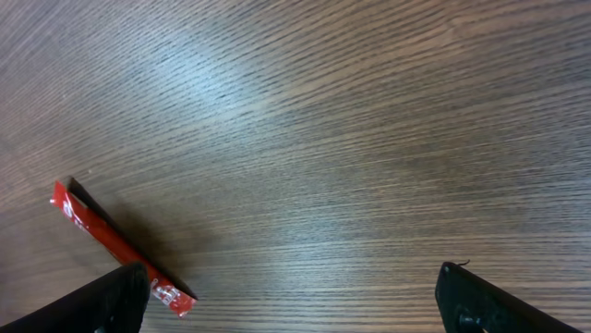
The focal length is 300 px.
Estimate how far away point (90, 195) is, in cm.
25.5
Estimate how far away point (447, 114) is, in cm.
13.4
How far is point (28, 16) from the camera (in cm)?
20.6
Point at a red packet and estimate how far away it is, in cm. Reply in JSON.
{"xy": [80, 215], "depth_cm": 25.1}
